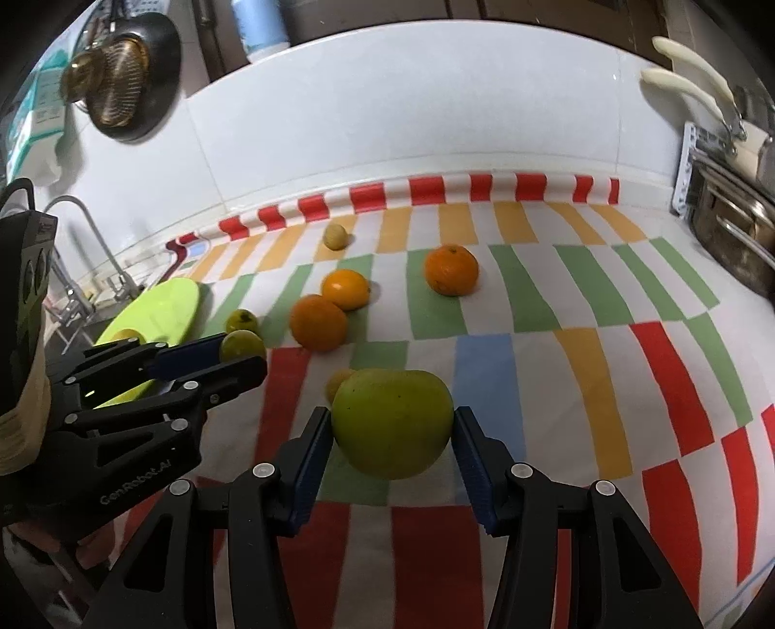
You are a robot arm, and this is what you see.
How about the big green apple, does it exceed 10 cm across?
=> Nope
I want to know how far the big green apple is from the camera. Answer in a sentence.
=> Looking through the camera, the big green apple is about 9.9 cm away.
